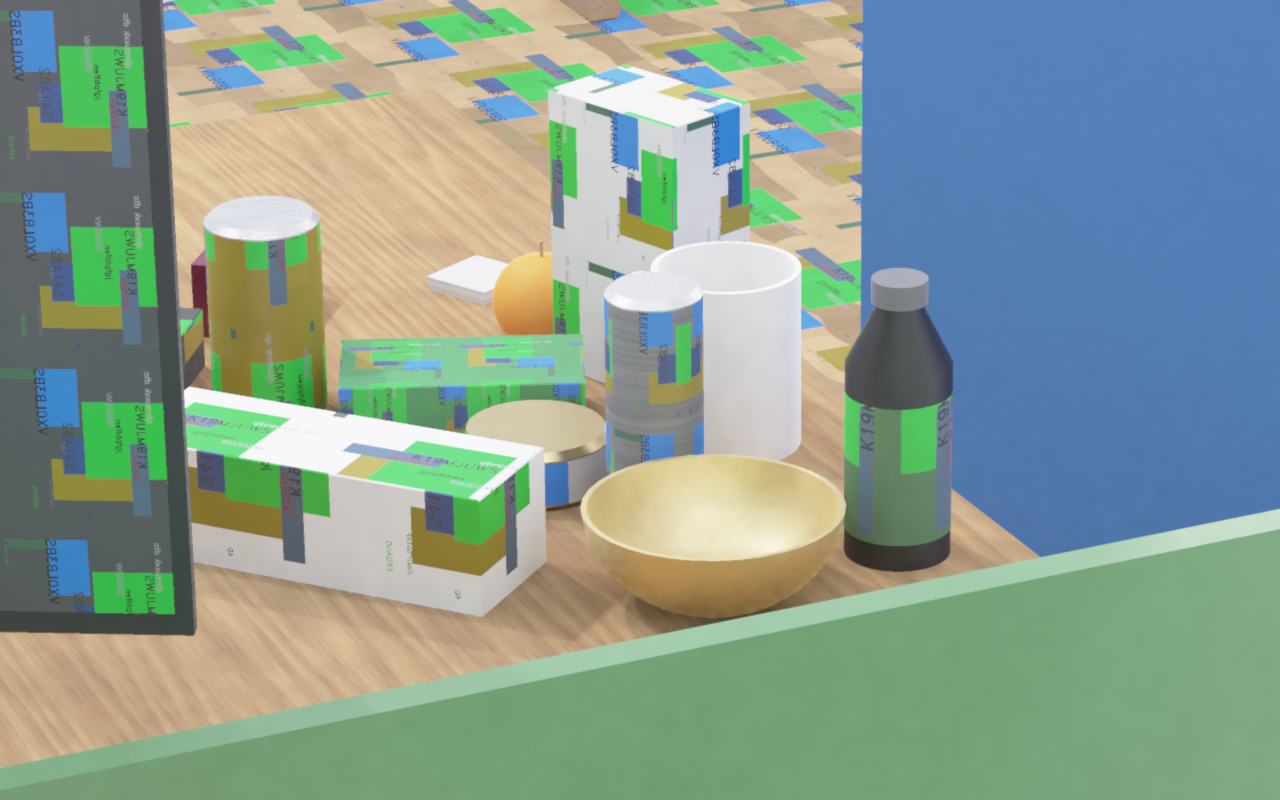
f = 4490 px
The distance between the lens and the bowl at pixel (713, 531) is 2.4 m.
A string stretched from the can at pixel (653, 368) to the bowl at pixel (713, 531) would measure 0.1 m.
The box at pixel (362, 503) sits 2.3 m from the camera.
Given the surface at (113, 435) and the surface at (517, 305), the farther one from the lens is the surface at (517, 305).
